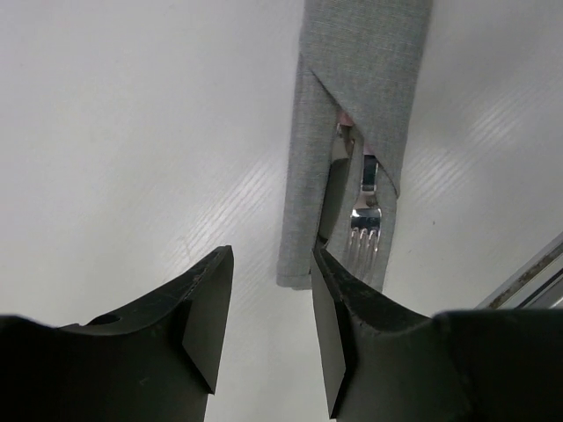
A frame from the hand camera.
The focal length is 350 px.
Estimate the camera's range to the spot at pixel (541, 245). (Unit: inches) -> 10.8 inches
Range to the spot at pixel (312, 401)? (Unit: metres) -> 0.320 metres
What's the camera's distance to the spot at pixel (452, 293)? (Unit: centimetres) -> 28.8 centimetres
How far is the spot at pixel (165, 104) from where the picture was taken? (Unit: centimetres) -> 28.1 centimetres
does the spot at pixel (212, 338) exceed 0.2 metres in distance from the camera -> no
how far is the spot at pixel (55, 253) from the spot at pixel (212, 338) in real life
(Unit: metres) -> 0.282 metres
